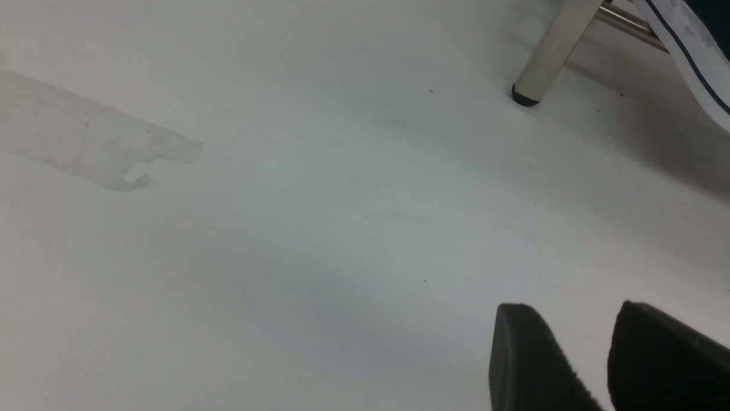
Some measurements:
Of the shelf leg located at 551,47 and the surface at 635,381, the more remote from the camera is the shelf leg located at 551,47.
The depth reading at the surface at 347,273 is 23.8 centimetres.
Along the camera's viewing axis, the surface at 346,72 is 33.8 centimetres out.
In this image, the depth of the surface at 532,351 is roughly 9.0 centimetres.
